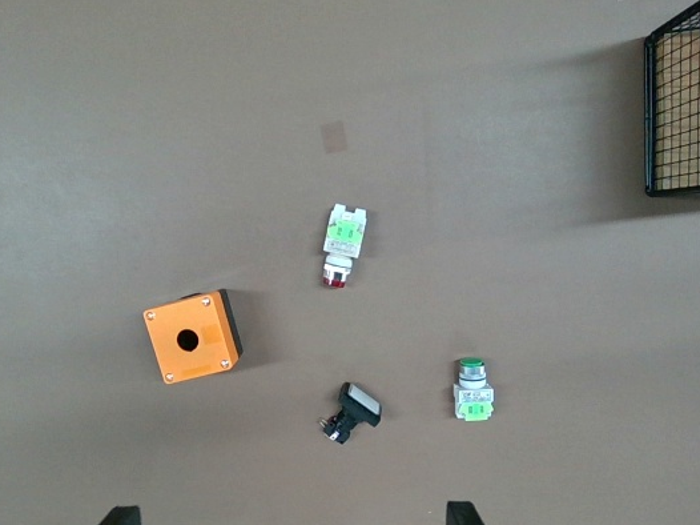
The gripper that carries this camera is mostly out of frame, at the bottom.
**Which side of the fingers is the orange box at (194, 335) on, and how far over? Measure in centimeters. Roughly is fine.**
The left/right gap between the gripper fingers and the orange box at (194, 335) measures 13 cm to the left.

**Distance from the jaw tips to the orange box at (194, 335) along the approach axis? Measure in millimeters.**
The approach depth from the fingertips to the orange box at (194, 335) is about 355 mm.

